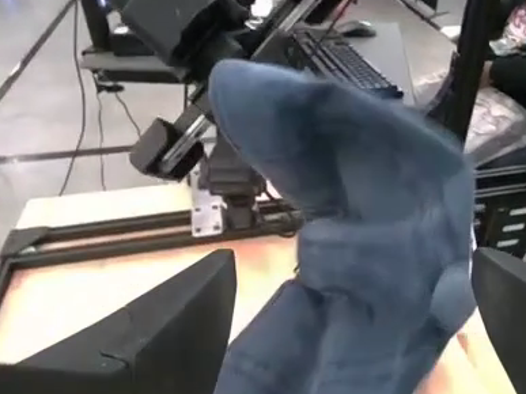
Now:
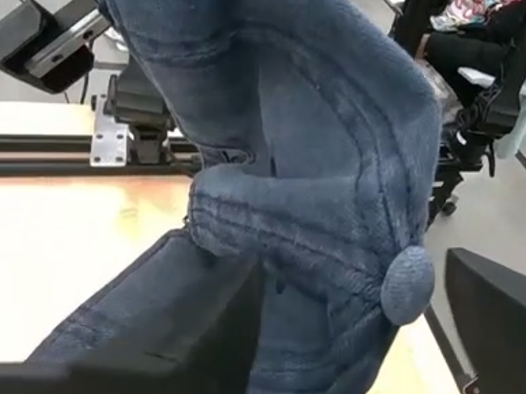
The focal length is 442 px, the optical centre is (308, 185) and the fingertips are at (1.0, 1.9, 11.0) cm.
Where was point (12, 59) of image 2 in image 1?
[151, 165]
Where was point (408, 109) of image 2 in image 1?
[446, 170]
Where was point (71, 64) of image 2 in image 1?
[189, 157]
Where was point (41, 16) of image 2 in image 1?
[166, 130]
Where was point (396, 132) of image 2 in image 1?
[440, 186]
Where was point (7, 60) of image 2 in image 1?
[148, 166]
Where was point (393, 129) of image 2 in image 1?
[438, 185]
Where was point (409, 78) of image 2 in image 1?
[445, 151]
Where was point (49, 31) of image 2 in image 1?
[172, 139]
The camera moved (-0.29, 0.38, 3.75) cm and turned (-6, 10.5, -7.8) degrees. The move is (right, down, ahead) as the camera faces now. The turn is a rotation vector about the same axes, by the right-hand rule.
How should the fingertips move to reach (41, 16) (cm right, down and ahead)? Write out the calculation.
In image 1: (166, 130)
Lens distortion: small, but the shift is too small to rely on once the turn is undone
Estimated depth ≈ 21.6 cm
Right of the camera ≈ -13.2 cm
Down from the camera ≈ -8.3 cm
From the fingertips = (right, down, depth) − fingertips = (-13.2, -8.3, 21.6) − (1.0, 1.9, 11.0) = (-14.2, -10.2, 10.6) cm
Between the fingers? no
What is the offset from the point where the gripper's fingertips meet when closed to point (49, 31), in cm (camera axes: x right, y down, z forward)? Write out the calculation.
In image 1: (172, 139)
Lens distortion: small, but the shift is too small to rely on once the turn is undone
Estimated depth ≈ 22.2 cm
Right of the camera = (x − centre x) × depth ÷ focal length = (49 − 308) × 22.2 ÷ 442 = -13.0 cm
Down from the camera = (y − centre y) × depth ÷ focal length = (31 − 185) × 22.2 ÷ 442 = -7.7 cm
From the fingertips = (right, down, depth) − fingertips = (-13.0, -7.7, 22.2) − (1.0, 1.9, 11.0) = (-14.0, -9.6, 11.2) cm
Between the fingers? no
